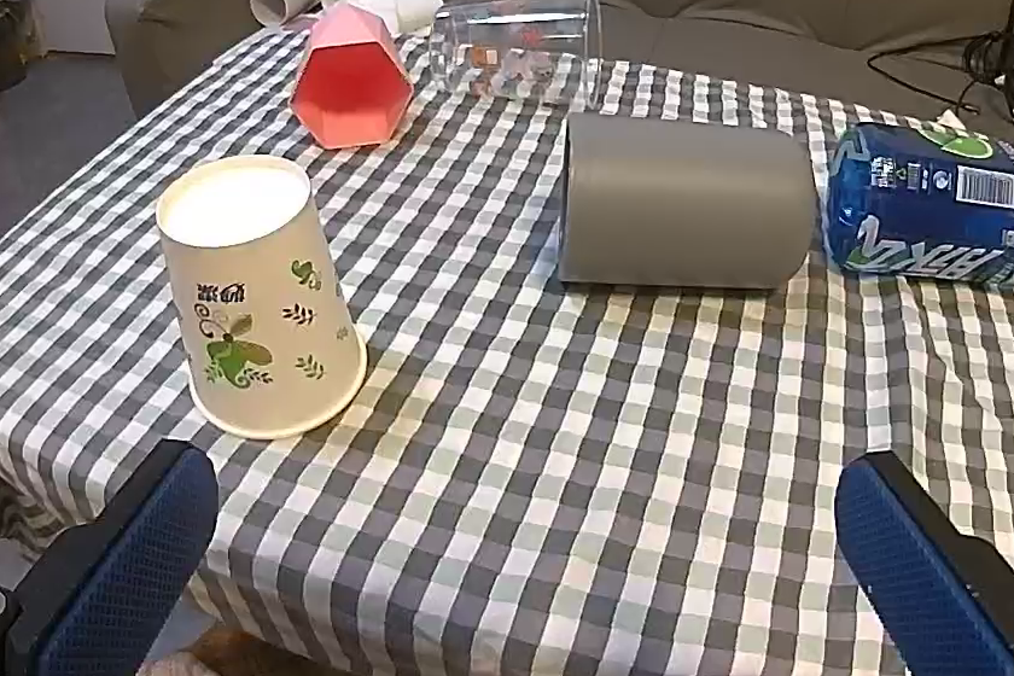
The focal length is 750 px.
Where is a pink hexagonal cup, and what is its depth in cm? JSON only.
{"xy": [351, 86], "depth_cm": 39.4}
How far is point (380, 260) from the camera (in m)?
0.335
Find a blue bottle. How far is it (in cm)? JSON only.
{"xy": [928, 200], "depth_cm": 29.4}
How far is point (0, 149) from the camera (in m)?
1.415
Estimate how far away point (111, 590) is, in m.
0.070
